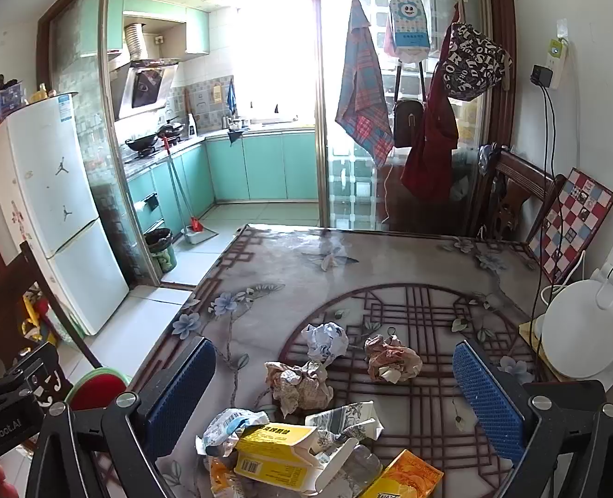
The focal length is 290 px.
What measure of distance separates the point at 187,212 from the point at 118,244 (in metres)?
0.777

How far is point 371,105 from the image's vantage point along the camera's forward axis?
940mm

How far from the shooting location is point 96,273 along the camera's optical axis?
147.7 cm

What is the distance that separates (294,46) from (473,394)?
3.245 meters

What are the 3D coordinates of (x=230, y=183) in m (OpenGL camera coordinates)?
(-0.789, 0.677, -2.844)

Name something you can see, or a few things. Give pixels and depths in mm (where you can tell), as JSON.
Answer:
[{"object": "white fan", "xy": [585, 329]}, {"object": "orange carton", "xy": [390, 496], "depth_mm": 200}, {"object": "checkered board", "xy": [571, 222], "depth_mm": 450}, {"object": "plastic wrapper", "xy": [230, 427], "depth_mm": 270}, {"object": "patterned table", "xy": [423, 269], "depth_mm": 582}, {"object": "yellow box", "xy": [274, 455], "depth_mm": 233}]

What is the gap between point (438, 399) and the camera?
32.5 cm

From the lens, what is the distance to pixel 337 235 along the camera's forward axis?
2.379 feet

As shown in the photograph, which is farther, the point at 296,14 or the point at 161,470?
the point at 296,14

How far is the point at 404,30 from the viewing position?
730 mm

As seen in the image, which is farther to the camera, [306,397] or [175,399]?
[306,397]

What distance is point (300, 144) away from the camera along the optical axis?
2.519m

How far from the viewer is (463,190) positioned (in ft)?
3.645

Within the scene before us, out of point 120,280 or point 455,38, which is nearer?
point 455,38

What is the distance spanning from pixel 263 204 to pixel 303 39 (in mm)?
1835

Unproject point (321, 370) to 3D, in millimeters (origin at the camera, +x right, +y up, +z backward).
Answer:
(18, -162, -359)

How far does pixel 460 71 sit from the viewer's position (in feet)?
2.246

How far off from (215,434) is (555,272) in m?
0.729
